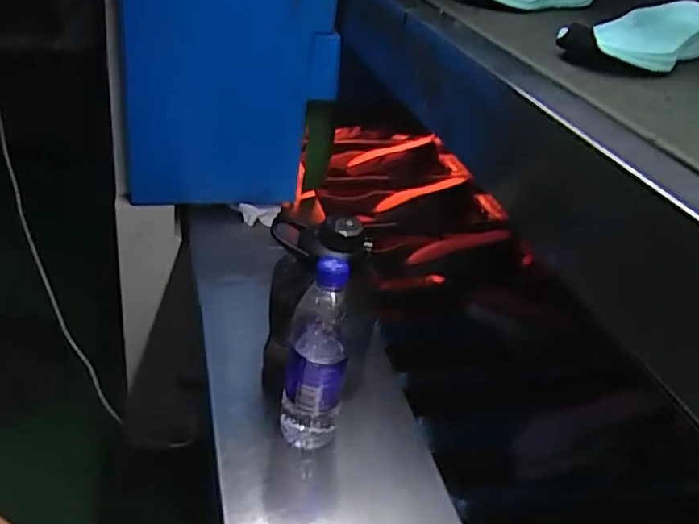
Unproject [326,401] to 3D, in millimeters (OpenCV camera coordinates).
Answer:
(-26, 145, 661)

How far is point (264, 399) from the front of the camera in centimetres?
77.2

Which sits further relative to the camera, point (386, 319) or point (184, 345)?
point (184, 345)

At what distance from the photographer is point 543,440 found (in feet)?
2.660

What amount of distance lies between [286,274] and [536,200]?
27.9cm

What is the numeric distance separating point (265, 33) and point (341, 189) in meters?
0.403

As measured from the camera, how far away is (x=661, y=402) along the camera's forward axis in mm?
785

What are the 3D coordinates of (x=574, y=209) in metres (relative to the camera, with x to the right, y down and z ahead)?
(0.201, -0.049, 0.588)

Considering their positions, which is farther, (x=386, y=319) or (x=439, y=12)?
(x=386, y=319)

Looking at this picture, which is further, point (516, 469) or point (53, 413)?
point (53, 413)

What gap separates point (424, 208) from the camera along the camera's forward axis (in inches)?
48.48

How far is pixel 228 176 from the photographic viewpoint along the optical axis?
1440mm

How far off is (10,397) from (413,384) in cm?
94.4

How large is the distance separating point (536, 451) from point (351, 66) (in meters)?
0.592

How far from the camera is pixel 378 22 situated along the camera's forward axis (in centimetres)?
82.1

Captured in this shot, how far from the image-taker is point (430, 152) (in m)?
1.426

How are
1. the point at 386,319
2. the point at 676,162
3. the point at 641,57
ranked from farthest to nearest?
the point at 386,319, the point at 641,57, the point at 676,162

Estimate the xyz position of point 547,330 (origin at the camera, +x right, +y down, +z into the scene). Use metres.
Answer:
(0.264, 0.091, 0.887)

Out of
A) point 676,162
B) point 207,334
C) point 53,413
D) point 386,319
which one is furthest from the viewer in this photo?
point 53,413

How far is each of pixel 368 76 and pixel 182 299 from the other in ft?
1.850

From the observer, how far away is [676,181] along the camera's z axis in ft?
1.263

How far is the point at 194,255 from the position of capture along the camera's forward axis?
3.280 feet

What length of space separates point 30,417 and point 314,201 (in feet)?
2.590
